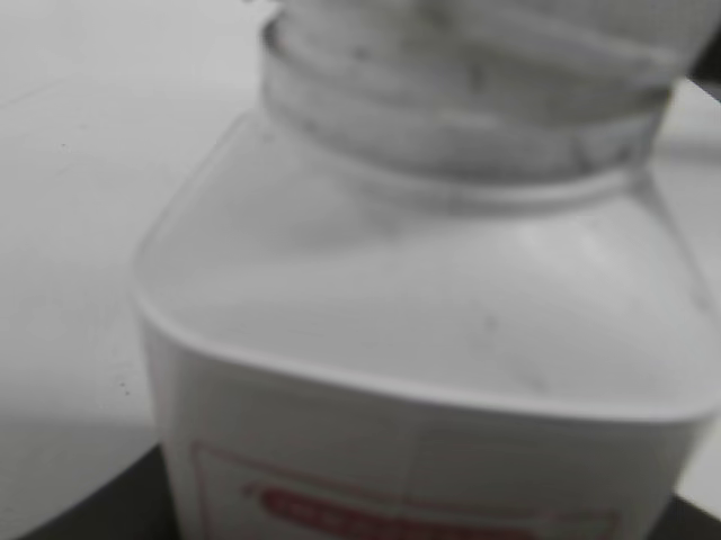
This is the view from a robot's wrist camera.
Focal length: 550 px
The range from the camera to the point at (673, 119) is 36.1cm.
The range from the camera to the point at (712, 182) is 28.9cm.
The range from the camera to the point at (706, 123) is 36.3cm.
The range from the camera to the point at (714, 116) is 37.4cm.
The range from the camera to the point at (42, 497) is 11.8cm.
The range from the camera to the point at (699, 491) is 13.7cm.
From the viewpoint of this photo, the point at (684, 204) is 26.7cm away.
